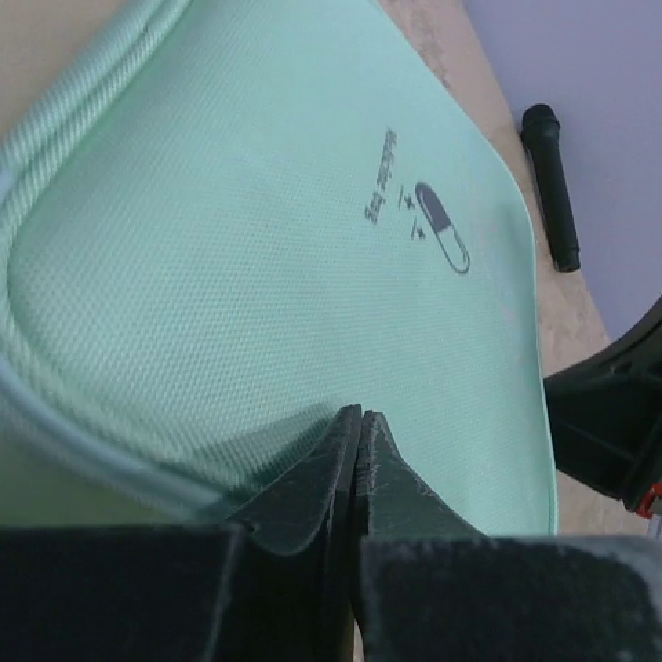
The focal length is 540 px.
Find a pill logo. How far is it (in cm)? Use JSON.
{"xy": [454, 248], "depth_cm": 24.1}
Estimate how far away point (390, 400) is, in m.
0.177
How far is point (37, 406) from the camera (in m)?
0.100
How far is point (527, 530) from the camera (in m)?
0.211
